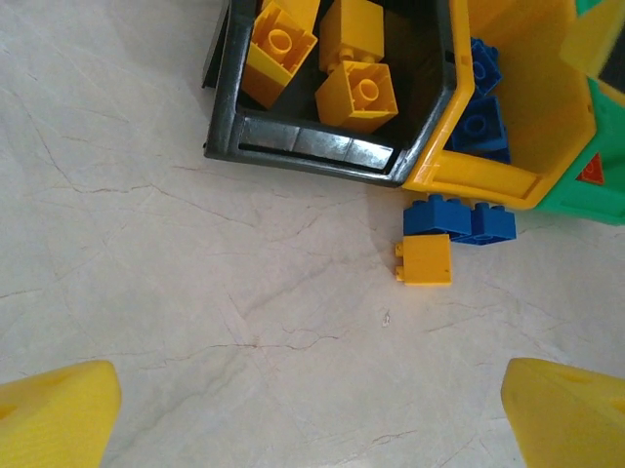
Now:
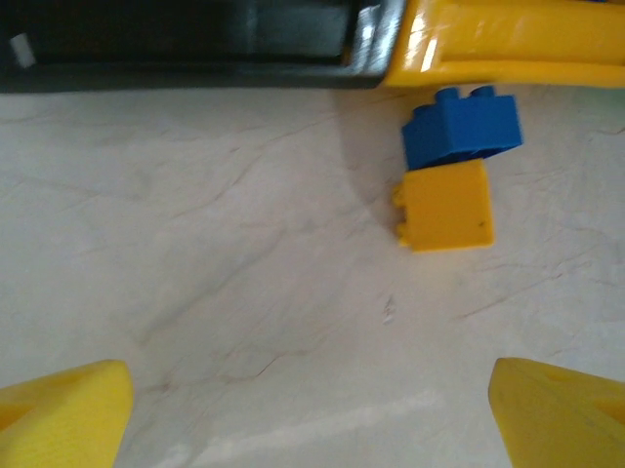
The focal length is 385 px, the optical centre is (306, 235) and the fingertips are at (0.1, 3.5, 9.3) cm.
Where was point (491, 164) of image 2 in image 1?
[450, 241]
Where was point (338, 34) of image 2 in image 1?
[386, 159]
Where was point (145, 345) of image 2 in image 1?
[246, 317]
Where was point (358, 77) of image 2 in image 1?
[391, 181]
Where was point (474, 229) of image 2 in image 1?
[442, 273]
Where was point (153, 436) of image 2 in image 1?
[244, 376]
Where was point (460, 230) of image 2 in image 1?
[434, 272]
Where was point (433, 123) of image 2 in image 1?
[424, 210]
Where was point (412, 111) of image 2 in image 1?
[412, 202]
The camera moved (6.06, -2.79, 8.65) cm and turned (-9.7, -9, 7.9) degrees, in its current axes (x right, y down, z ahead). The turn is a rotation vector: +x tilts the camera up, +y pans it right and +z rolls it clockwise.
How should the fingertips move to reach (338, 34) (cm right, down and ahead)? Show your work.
Same point in image 1: (386, 159)
Lens distortion: small
Without the rotation = (386, 159) rotated by (9.7, 9, -7.9) degrees = (441, 67)
Disparity in x = 441 - 338 = 103 px
Pixels from centre = 441 - 306 = 135 px
Depth = (focal length · move right - pixels from centre · move ahead) / disparity = (385 · 6.06 - 135 · 8.65) / 103 = (2333.1 - 1167.75) / 103 = 1165.35 / 103 = 11.3 cm
Right of the camera = (x - centre x) · depth / focal length = (338 - 306) · 11.3 / 385 = 0.9 cm
Down from the camera = (y - centre y) · depth / focal length = (34 - 235) · 11.3 / 385 = -5.9 cm
Offset = (right, down, depth) - fingertips = (0.9, -5.9, 11.3) - (0.1, 3.5, 9.3) = (0.8, -9.4, 2.0) cm
If I closed now, would that point be between the fingertips? no
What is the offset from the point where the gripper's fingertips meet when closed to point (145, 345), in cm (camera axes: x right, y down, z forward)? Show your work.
Same point in image 1: (246, 317)
Lens distortion: small
Without the rotation = (246, 317) rotated by (9.7, 9, -7.9) degrees = (315, 253)
Disparity in x = 315 - 145 = 170 px
Pixels from centre = 315 - 306 = 9 px
Depth = (focal length · move right - pixels from centre · move ahead) / disparity = (385 · 6.06 - 9 · 8.65) / 170 = (2333.1 - 77.85) / 170 = 2255.25 / 170 = 13.3 cm
Right of the camera = (x - centre x) · depth / focal length = (145 - 306) · 13.3 / 385 = -5.6 cm
Down from the camera = (y - centre y) · depth / focal length = (345 - 235) · 13.3 / 385 = 3.8 cm
Offset = (right, down, depth) - fingertips = (-5.6, 3.8, 13.3) - (0.1, 3.5, 9.3) = (-5.7, 0.3, 4.0) cm
If I closed now, would that point be between the fingertips? no
